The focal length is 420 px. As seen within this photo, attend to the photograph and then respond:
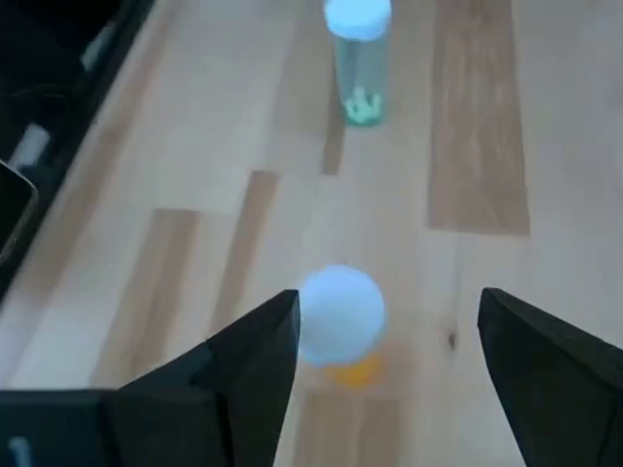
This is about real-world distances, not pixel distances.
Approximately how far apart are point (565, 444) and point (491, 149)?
16.2 cm

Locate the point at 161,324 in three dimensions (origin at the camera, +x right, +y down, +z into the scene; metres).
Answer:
(-0.063, 0.039, 0.184)

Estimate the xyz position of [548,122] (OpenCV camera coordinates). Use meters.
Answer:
(0.121, -0.057, 0.203)

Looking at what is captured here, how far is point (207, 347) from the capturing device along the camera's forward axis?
0.243 feet

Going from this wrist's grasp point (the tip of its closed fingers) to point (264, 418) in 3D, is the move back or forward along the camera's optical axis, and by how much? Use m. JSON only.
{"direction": "back", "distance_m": 0.031}

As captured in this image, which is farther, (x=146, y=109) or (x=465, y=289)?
(x=146, y=109)

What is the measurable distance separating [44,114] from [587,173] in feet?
0.93

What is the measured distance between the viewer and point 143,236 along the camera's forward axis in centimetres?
20.6

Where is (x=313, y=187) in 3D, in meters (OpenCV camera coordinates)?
(0.002, -0.022, 0.205)

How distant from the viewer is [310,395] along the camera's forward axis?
16.1cm

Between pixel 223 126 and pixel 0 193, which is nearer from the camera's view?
pixel 0 193

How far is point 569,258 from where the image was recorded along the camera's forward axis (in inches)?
6.68

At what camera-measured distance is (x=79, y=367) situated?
0.18 m

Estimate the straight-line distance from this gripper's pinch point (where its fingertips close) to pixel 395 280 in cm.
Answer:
7.1

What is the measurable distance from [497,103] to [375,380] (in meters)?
0.15

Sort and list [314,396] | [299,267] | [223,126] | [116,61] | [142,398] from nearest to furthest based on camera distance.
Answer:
[142,398]
[314,396]
[299,267]
[223,126]
[116,61]

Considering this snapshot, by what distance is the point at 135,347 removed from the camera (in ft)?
0.59

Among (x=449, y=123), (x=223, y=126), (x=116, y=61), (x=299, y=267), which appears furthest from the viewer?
(x=116, y=61)

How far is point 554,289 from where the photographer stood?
6.48 inches

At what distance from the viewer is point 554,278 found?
6.57 inches

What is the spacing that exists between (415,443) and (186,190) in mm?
154

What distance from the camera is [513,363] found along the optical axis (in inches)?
3.25

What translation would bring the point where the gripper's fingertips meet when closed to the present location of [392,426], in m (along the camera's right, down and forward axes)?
(0.009, 0.052, 0.044)

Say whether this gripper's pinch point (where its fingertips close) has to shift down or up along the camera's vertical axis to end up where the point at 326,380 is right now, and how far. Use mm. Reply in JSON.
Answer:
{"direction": "down", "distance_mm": 38}

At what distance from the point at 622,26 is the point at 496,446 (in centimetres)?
24.3

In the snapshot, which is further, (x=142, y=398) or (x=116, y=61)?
(x=116, y=61)
